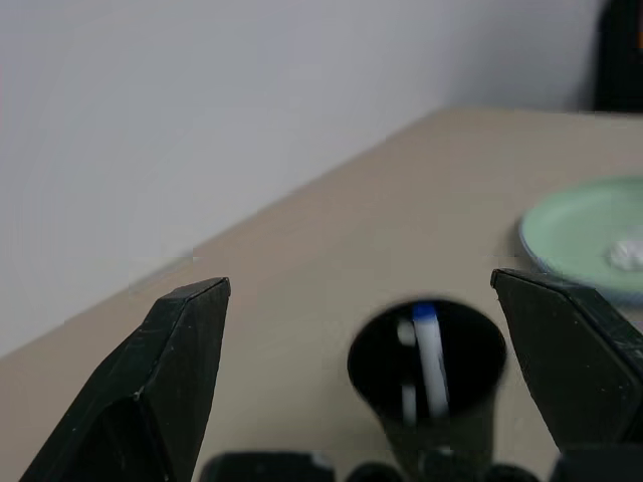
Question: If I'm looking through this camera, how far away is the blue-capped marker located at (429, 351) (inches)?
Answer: about 8.9 inches

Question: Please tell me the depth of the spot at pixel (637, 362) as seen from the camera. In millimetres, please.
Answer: about 61 millimetres

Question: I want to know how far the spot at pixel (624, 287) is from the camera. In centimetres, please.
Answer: about 32.0 centimetres

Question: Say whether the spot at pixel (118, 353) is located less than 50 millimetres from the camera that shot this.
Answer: no

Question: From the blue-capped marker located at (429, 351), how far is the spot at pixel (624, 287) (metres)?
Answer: about 0.210 metres

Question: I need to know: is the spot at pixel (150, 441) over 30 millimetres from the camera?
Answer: yes

